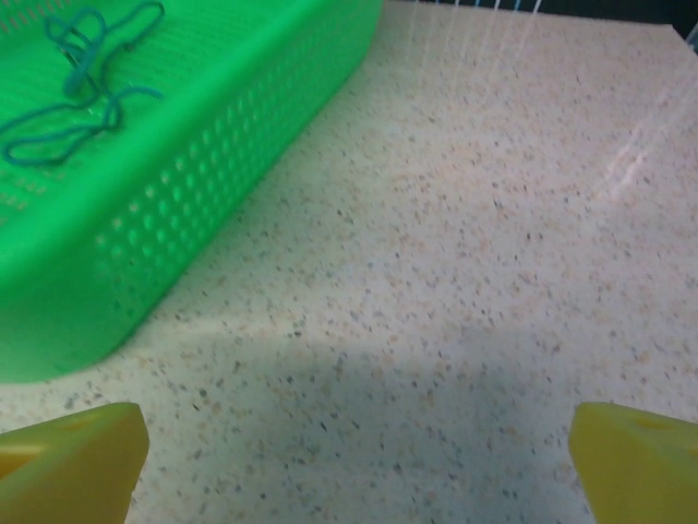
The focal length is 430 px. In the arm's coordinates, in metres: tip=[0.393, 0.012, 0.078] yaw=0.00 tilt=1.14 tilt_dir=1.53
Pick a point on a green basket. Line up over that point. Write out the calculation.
Green basket: pixel (195, 207)
Going straight down, the gripper lands at: (339, 490)
Error right in the image ≈ -0.060 m
Error up in the image ≈ 0.090 m
Image right, in the arm's axes = (cos(yaw), sin(yaw)) = (cos(0.00), sin(0.00)) = (1.000, 0.000)
Image up, in the arm's axes = (-sin(yaw), cos(yaw)) = (0.000, 1.000)
Move = error right × image right + error up × image up = -0.060 × (1.000, 0.000) + 0.090 × (0.000, 1.000) = (-0.060, 0.090) m
New position = tip + move = (0.393, 0.012) + (-0.060, 0.090) = (0.333, 0.102) m
Distance to move = √((-0.060)² + 0.090²) = 0.108 m
Lined up to begin with (within 0.02 m)? 0.108 ≥ 0.02, so no
